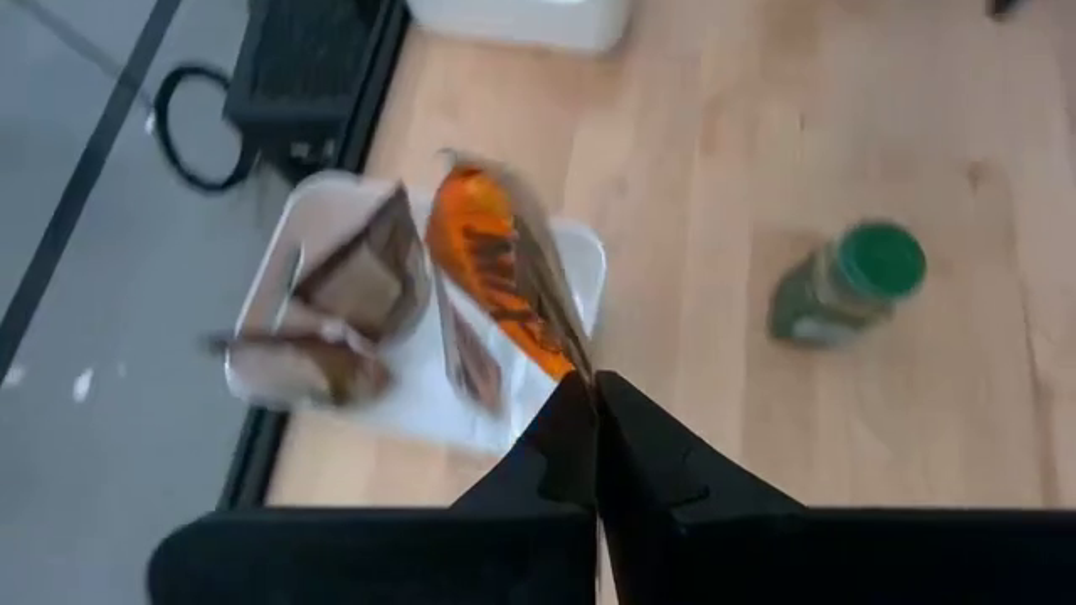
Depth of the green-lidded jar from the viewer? Roughly 0.290 meters.
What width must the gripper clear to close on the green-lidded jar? Roughly 0.048 meters.
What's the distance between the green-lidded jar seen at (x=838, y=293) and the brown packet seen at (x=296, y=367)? Roughly 0.293 meters.
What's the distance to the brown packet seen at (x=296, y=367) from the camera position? Roughly 0.293 meters.
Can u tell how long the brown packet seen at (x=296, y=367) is Roughly 0.096 meters.
